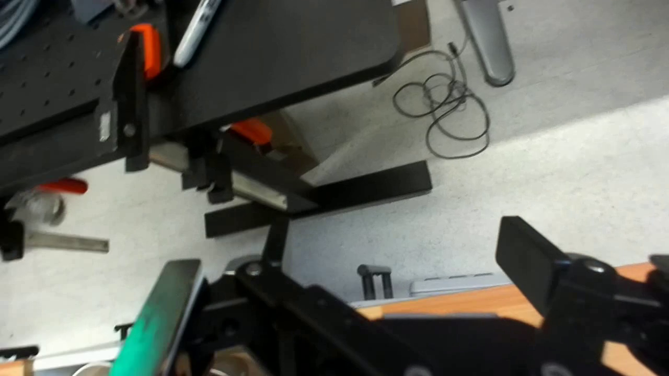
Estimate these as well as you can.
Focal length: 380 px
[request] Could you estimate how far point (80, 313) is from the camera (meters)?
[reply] 1.170
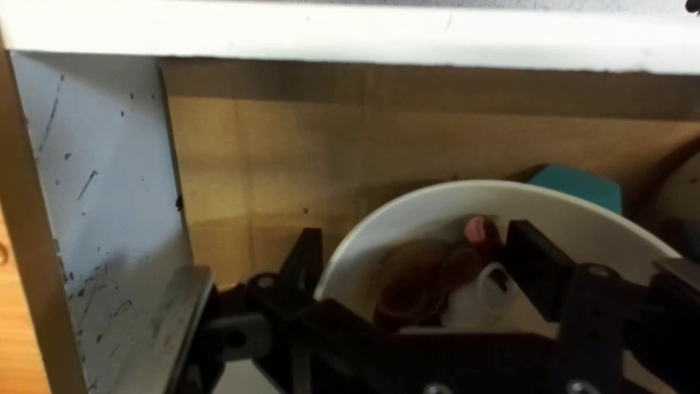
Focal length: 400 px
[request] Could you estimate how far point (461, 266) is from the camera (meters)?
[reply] 0.154
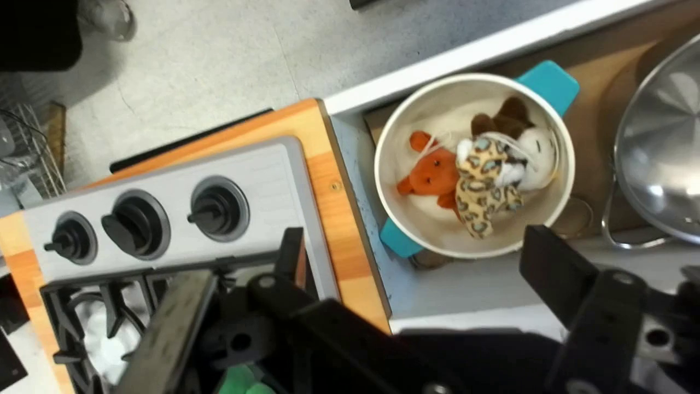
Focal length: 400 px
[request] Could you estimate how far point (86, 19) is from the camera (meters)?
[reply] 0.973
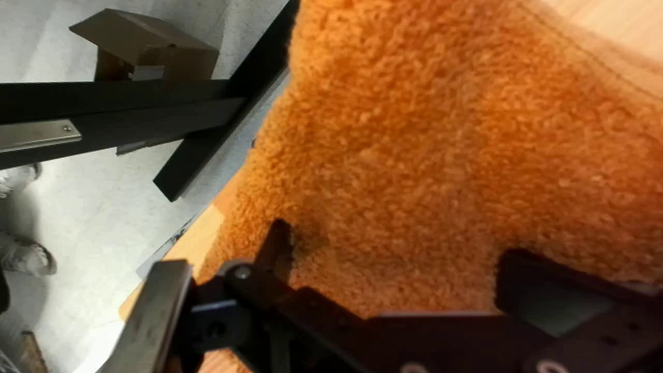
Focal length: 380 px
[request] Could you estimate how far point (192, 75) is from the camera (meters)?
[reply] 0.768
